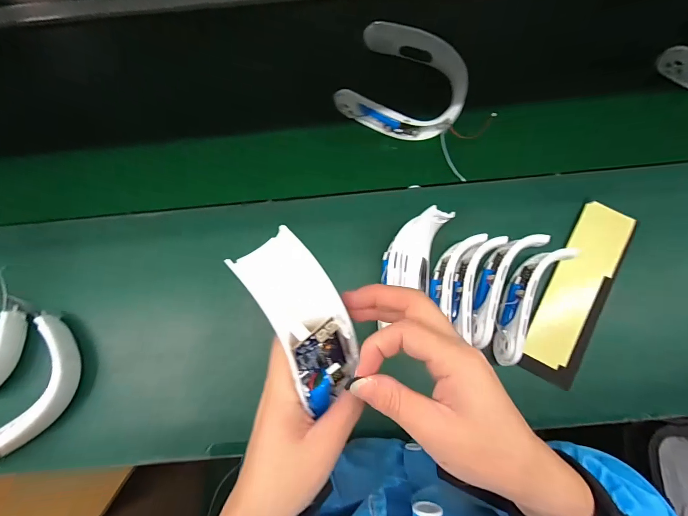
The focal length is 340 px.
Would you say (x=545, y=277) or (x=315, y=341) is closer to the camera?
(x=315, y=341)

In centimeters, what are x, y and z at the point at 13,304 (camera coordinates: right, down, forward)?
(-52.8, 7.6, 54.0)

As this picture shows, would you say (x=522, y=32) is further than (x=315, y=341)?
Yes

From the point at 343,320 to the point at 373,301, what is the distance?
0.91 inches

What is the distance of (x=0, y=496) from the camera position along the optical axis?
503mm

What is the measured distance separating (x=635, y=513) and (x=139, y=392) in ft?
2.329

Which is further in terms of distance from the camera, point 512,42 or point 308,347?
point 512,42

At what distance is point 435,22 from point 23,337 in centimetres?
101.8

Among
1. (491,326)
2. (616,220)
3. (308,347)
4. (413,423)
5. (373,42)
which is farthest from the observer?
(373,42)

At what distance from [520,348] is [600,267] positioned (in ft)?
0.708

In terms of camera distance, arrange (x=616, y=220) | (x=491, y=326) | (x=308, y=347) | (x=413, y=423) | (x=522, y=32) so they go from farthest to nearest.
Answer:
(x=522, y=32), (x=616, y=220), (x=491, y=326), (x=308, y=347), (x=413, y=423)

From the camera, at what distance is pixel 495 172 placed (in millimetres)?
779

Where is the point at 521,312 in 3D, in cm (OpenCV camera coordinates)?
(25.6, 8.1, 49.6)

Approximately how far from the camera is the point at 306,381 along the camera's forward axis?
21.1 centimetres

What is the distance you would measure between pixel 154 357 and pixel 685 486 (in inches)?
48.40

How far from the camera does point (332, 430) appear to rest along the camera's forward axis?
215mm

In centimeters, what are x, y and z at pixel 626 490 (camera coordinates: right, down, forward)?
(18.3, 15.0, 22.0)

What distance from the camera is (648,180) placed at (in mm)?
770

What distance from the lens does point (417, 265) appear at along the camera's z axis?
531 millimetres

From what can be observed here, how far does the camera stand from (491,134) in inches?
30.13

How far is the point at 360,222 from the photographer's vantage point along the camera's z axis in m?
0.902

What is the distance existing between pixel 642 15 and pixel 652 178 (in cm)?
32.8

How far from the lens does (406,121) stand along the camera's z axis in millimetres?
564
